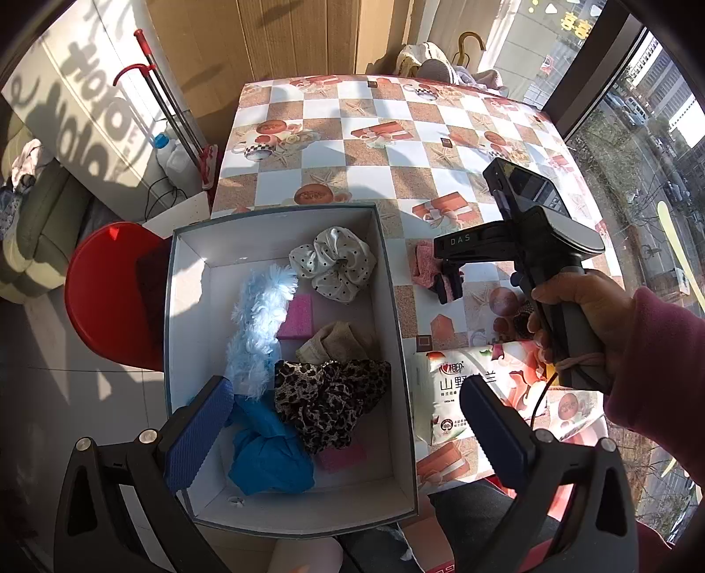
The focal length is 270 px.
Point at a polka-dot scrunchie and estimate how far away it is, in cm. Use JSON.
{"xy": [337, 265], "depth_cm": 29.4}
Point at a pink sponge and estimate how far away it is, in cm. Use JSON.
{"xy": [298, 318], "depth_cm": 28.6}
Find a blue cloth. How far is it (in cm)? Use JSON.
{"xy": [269, 459], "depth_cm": 21.6}
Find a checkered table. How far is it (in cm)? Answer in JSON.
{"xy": [388, 132], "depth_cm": 39.1}
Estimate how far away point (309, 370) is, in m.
0.224
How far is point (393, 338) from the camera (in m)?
0.223
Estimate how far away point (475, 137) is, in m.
0.405
